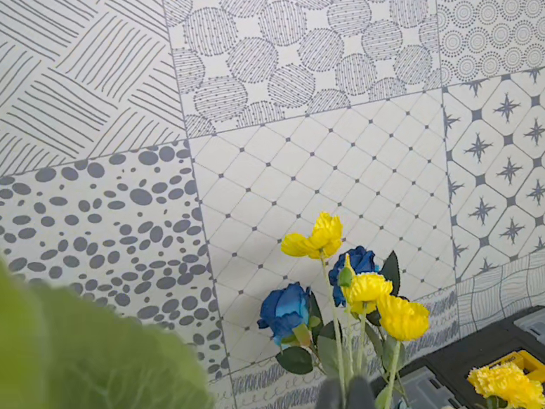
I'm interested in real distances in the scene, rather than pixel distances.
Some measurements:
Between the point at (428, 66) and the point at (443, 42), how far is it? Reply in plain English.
Looks like 4.6 centimeters.
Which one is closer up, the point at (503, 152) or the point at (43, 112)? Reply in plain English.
It's the point at (43, 112).
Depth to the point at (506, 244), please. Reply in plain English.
About 85.7 centimeters.
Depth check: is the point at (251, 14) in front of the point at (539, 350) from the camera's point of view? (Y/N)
Y.
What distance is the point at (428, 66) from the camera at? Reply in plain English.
It's about 71.9 centimeters away.
